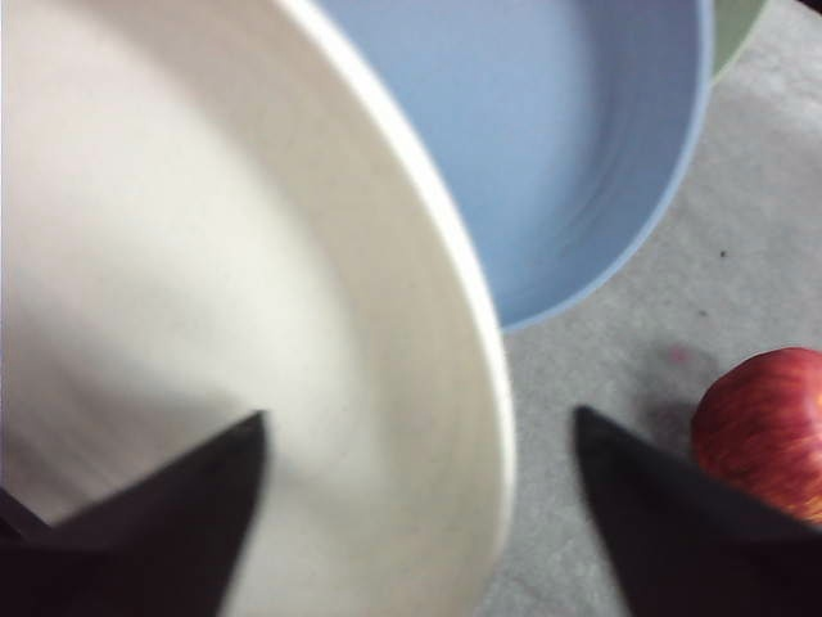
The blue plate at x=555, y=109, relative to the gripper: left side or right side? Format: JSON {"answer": "right"}
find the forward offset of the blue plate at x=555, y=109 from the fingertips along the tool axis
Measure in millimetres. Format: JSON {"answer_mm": 104}
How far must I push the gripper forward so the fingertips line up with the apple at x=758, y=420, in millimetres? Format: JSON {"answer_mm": 89}
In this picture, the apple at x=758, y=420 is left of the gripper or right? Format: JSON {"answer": "right"}
